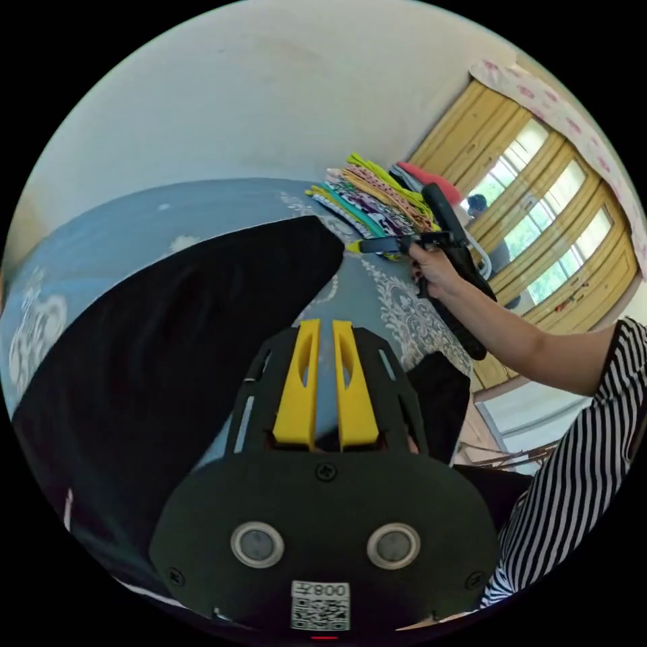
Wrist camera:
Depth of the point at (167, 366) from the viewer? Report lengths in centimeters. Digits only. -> 18
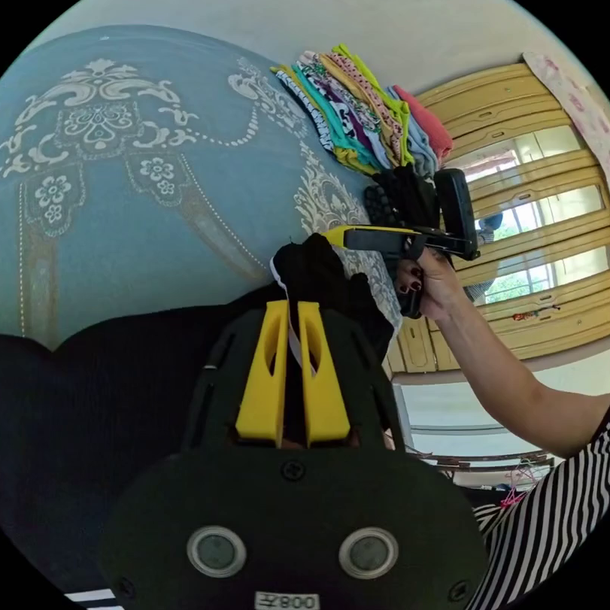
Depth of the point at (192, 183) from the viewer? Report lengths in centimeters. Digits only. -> 19
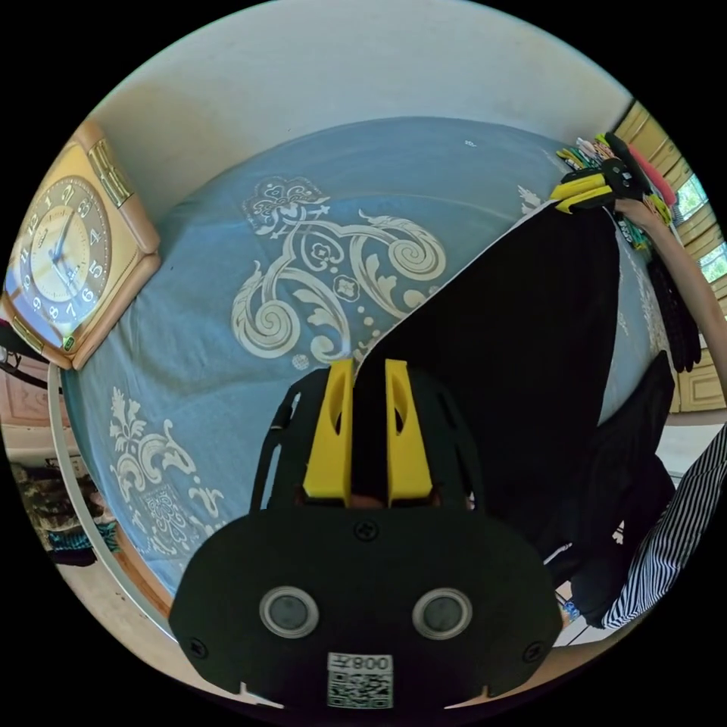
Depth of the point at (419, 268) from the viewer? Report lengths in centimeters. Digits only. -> 21
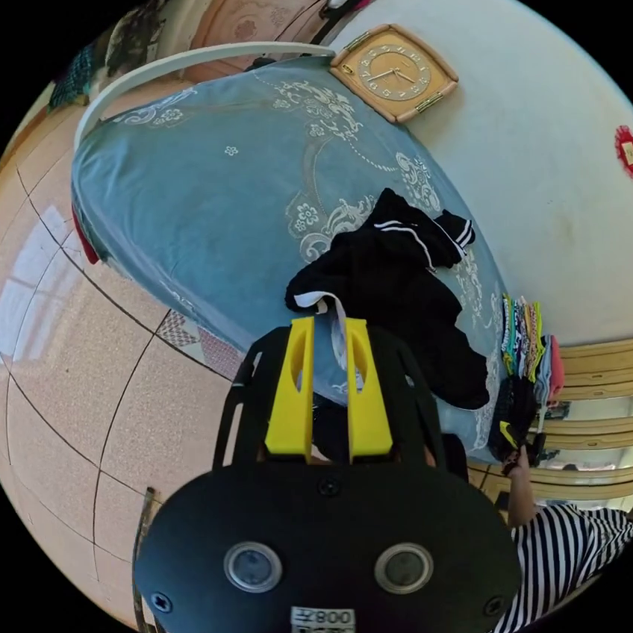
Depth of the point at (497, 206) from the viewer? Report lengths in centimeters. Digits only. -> 69
